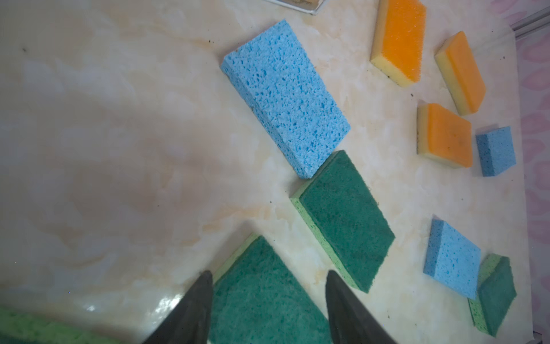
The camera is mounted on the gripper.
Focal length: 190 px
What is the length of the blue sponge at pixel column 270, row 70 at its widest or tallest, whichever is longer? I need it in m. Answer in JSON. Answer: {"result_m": 0.119}
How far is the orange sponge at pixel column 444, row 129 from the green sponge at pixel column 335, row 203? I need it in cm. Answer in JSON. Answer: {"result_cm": 22.9}
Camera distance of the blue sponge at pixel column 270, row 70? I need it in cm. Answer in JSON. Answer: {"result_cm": 16.9}
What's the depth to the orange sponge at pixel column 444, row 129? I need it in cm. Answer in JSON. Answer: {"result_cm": 27.5}
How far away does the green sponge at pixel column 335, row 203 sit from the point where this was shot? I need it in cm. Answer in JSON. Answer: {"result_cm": 18.0}
